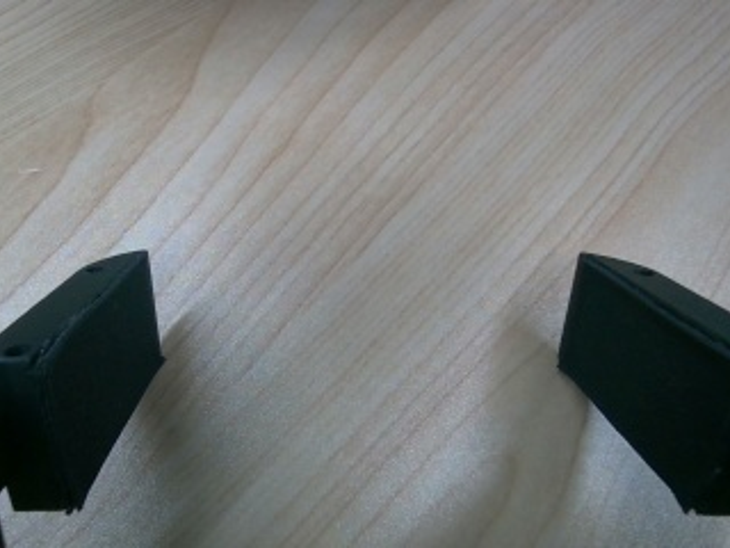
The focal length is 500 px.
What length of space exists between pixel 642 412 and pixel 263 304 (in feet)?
0.229

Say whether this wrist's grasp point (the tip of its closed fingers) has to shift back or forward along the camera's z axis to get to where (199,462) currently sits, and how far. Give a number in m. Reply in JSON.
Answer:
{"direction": "back", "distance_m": 0.023}

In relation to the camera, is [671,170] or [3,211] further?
[671,170]

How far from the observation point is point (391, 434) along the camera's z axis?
0.096 metres

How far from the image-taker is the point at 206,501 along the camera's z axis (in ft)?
0.288

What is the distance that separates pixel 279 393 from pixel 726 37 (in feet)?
0.533

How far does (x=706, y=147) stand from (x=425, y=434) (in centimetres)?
10.5

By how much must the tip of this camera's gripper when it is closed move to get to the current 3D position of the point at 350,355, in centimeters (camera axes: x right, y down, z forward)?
(-0.2, 0.9, -1.2)

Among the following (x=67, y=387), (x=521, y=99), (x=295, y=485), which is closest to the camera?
(x=67, y=387)

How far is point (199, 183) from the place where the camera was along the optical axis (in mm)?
117

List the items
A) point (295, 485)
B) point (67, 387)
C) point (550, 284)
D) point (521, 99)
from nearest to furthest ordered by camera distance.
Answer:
point (67, 387)
point (295, 485)
point (550, 284)
point (521, 99)

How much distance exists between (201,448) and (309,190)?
0.204 feet

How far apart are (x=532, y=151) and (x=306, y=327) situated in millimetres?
73

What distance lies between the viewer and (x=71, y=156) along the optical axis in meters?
0.117

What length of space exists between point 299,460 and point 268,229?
0.051 meters

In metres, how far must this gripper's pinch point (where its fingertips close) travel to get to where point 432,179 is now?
0.036

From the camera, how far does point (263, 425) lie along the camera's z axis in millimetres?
94

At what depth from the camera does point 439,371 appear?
0.336 ft

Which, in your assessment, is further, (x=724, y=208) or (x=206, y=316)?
(x=724, y=208)

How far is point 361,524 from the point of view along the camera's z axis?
89 millimetres

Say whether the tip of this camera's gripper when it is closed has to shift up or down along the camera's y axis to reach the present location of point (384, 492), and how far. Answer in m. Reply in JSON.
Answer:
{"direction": "down", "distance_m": 0.033}

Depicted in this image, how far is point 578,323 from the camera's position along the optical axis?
0.292 ft

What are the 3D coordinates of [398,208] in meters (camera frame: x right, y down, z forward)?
(0.007, -0.015, 0.118)

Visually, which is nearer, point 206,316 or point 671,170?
point 206,316

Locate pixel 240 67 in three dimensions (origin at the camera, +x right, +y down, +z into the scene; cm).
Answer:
(-3.4, -5.7, 13.3)

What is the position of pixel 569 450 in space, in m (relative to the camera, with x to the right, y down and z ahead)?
(0.039, 0.034, 0.098)

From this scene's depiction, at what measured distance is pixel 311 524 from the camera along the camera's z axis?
0.289ft
